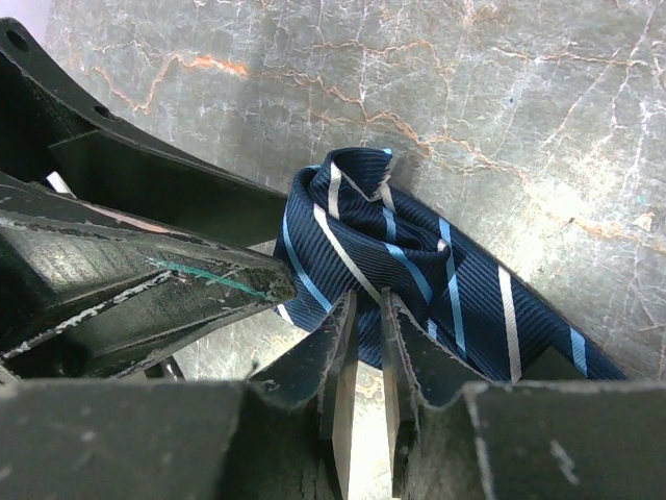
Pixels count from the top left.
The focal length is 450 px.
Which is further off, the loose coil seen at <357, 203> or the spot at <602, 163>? I'd go with the loose coil seen at <357, 203>.
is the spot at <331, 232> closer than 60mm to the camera No.
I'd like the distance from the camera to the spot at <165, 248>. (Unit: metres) 0.129m.
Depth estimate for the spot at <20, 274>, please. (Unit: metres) 0.133m or so.
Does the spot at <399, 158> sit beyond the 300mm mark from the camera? No.
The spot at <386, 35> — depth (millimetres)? It's 159mm away.
